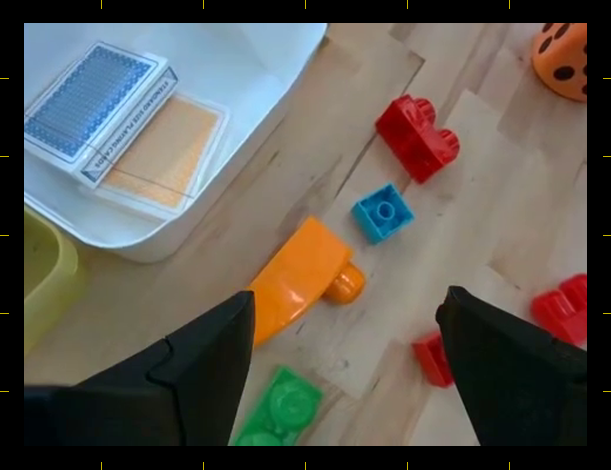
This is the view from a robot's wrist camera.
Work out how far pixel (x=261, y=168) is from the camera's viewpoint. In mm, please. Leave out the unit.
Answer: 284
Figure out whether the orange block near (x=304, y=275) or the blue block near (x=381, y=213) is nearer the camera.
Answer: orange block
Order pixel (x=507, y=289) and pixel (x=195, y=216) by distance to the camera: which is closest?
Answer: pixel (x=195, y=216)
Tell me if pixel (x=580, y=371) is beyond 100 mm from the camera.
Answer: No.
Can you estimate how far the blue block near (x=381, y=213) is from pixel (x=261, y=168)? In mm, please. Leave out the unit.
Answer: 95
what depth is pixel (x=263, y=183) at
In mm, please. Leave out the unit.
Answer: 281
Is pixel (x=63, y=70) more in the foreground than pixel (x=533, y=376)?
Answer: No.
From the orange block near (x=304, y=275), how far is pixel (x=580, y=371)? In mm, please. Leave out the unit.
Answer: 182
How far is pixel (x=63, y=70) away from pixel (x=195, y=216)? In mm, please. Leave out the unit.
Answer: 129
